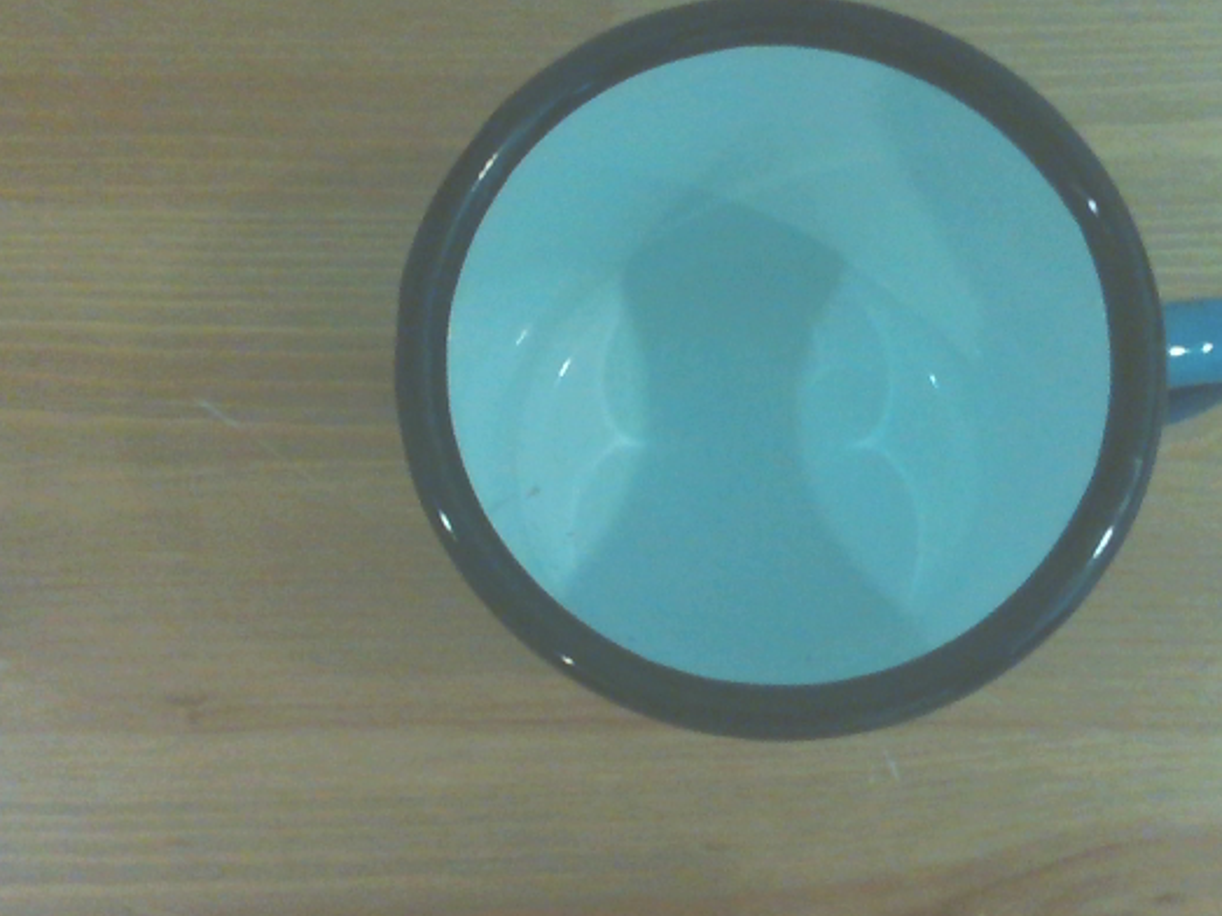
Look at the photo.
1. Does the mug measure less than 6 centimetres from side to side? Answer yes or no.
No.
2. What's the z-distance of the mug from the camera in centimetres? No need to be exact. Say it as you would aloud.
Twenty-four centimetres.
